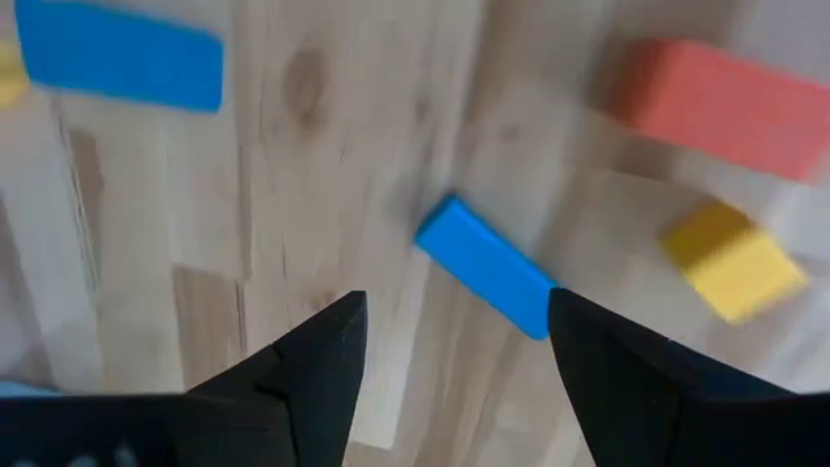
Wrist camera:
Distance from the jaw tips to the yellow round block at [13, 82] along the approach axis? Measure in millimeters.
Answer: 95 mm
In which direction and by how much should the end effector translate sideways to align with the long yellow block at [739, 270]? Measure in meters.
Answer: right by 0.105 m
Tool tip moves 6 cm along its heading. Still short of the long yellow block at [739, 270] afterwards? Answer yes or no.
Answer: no
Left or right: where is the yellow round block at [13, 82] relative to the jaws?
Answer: left
